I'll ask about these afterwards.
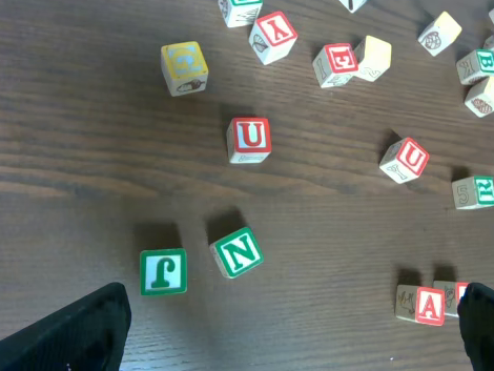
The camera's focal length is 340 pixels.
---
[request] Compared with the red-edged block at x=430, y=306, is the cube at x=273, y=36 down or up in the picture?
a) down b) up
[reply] b)
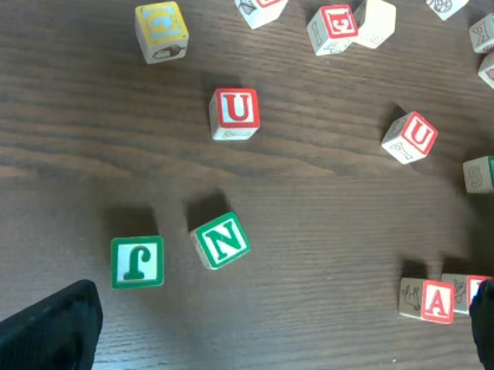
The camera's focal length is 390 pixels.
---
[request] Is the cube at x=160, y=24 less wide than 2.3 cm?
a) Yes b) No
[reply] b)
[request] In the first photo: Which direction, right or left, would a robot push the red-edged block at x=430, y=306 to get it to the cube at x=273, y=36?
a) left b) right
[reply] a)
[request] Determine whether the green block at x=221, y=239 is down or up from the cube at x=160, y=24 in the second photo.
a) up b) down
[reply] b)
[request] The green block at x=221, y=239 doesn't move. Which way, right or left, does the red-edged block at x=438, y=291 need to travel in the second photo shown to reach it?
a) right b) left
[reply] b)
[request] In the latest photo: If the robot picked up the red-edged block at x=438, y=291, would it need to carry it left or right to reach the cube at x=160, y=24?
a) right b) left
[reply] b)
